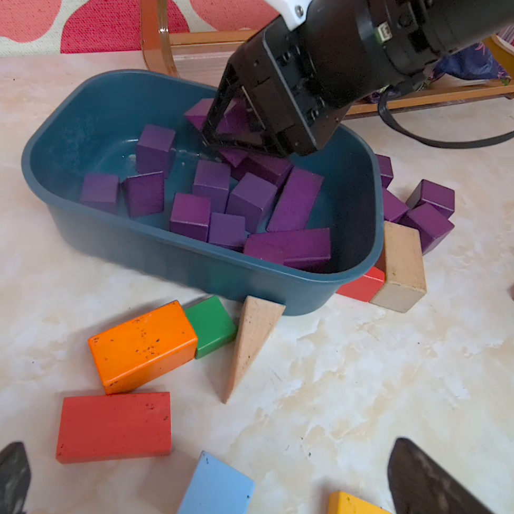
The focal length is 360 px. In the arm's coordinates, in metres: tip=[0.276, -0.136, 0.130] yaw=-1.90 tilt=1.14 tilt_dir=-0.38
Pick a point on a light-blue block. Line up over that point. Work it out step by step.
Light-blue block: pixel (215, 503)
Spot straight below the gripper: (184, 498)
Offset right in the image ≈ 0.014 m
Offset up in the image ≈ -0.001 m
Image right, in the arm's axes = (cos(yaw), sin(yaw)) = (cos(-1.90), sin(-1.90)) = (-0.323, -0.946)
Image up, in the arm's axes = (-sin(yaw), cos(yaw)) = (0.946, -0.323)
Move = offset right * image right + offset up * image up = 0.014 * (-0.323, -0.946) + (-0.001) * (0.946, -0.323) = (-0.005, -0.013) m
New position = tip + move = (0.276, -0.136) + (-0.005, -0.013) = (0.271, -0.149) m
Distance to move = sqrt((-0.005)^2 + (-0.013)^2) = 0.014 m
Lined up before moving (within 0.02 m)? 0.014 < 0.02, so yes
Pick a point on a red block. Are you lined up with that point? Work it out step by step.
Red block: pixel (112, 428)
Spot straight below the gripper: (184, 498)
Offset right in the image ≈ -0.039 m
Offset up in the image ≈ 0.031 m
Image right, in the arm's axes = (cos(yaw), sin(yaw)) = (cos(-1.90), sin(-1.90)) = (-0.323, -0.946)
Image up, in the arm's axes = (-sin(yaw), cos(yaw)) = (0.946, -0.323)
Move = offset right * image right + offset up * image up = -0.039 * (-0.323, -0.946) + 0.031 * (0.946, -0.323) = (0.042, 0.027) m
New position = tip + move = (0.276, -0.136) + (0.042, 0.027) = (0.318, -0.109) m
Distance to move = sqrt(0.042^2 + 0.027^2) = 0.050 m
Lined up (within 0.02 m)? 0.050 >= 0.02, so no
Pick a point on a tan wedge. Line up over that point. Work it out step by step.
Tan wedge: pixel (246, 339)
Spot straight below the gripper: (184, 498)
Offset right in the image ≈ 0.035 m
Offset up in the image ≈ 0.076 m
Image right, in the arm's axes = (cos(yaw), sin(yaw)) = (cos(-1.90), sin(-1.90)) = (-0.323, -0.946)
Image up, in the arm's axes = (-sin(yaw), cos(yaw)) = (0.946, -0.323)
Move = offset right * image right + offset up * image up = 0.035 * (-0.323, -0.946) + 0.076 * (0.946, -0.323) = (0.061, -0.058) m
New position = tip + move = (0.276, -0.136) + (0.061, -0.058) = (0.337, -0.194) m
Distance to move = sqrt(0.061^2 + (-0.058)^2) = 0.084 m
Lined up before moving (within 0.02 m)? 0.084 >= 0.02, so no
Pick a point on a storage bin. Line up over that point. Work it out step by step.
Storage bin: pixel (142, 252)
Spot straight below the gripper: (184, 498)
Offset right in the image ≈ -0.033 m
Offset up in the image ≈ 0.129 m
Image right, in the arm's axes = (cos(yaw), sin(yaw)) = (cos(-1.90), sin(-1.90)) = (-0.323, -0.946)
Image up, in the arm's axes = (-sin(yaw), cos(yaw)) = (0.946, -0.323)
Move = offset right * image right + offset up * image up = -0.033 * (-0.323, -0.946) + 0.129 * (0.946, -0.323) = (0.133, -0.010) m
New position = tip + move = (0.276, -0.136) + (0.133, -0.010) = (0.409, -0.146) m
Distance to move = sqrt(0.133^2 + (-0.010)^2) = 0.133 m
Lined up before moving (within 0.02 m)? 0.133 >= 0.02, so no
